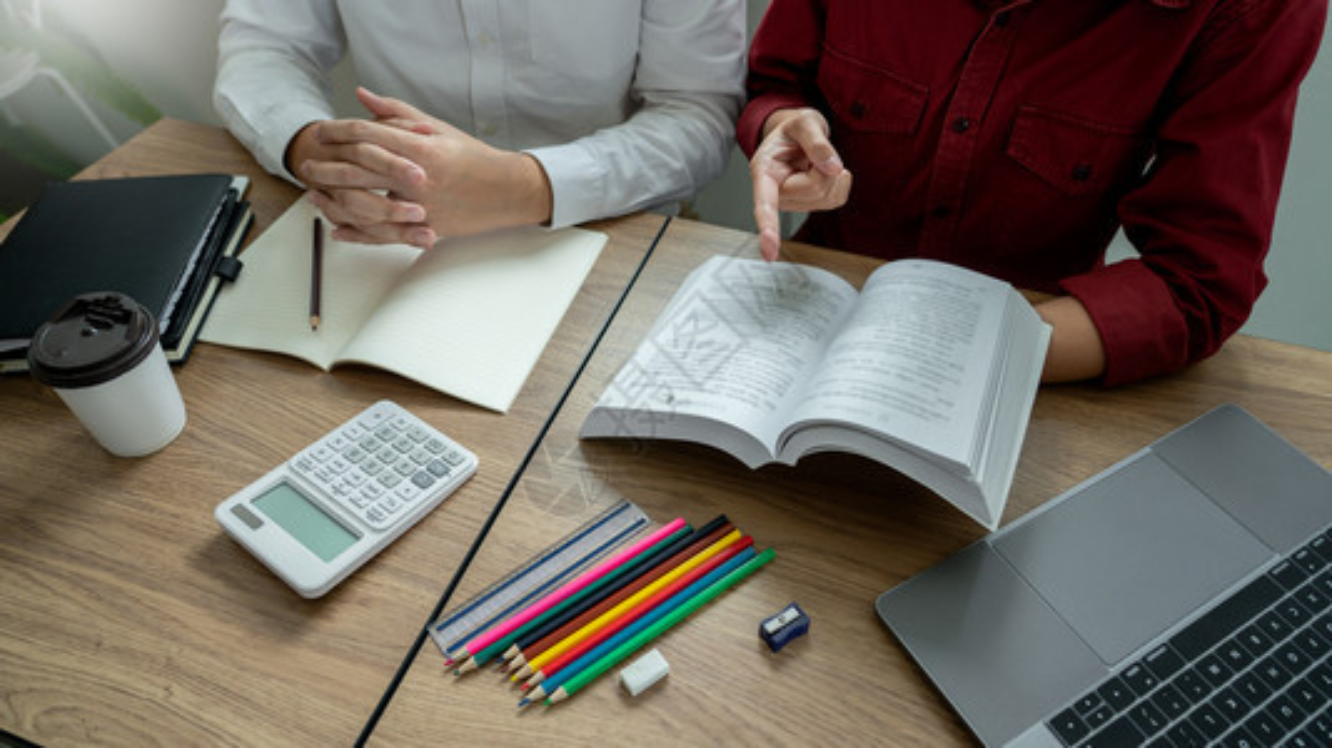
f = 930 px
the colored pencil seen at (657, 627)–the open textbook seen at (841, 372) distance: 7.7 in
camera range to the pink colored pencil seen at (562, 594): 21.8 in
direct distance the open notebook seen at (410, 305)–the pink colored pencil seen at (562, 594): 11.4 in
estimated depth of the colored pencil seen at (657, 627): 21.3 in
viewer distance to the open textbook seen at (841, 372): 23.3 in
